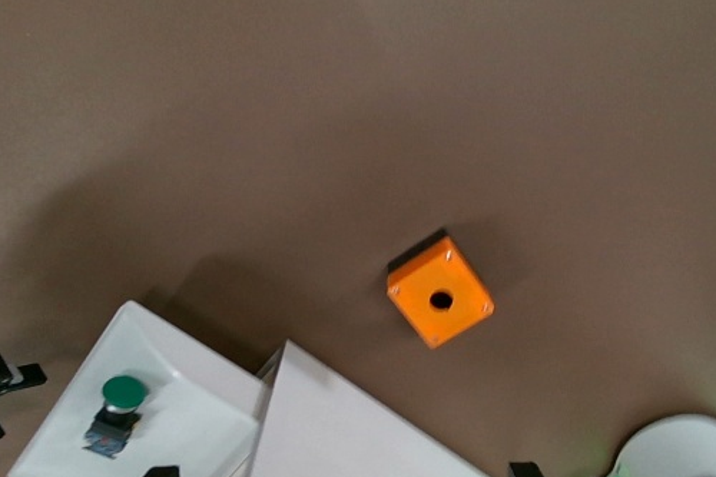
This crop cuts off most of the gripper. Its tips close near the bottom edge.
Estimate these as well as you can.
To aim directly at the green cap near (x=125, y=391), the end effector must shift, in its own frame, down.
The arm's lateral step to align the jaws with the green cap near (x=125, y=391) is 22.5 cm to the left.
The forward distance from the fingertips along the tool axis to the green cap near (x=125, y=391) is 34.5 cm.
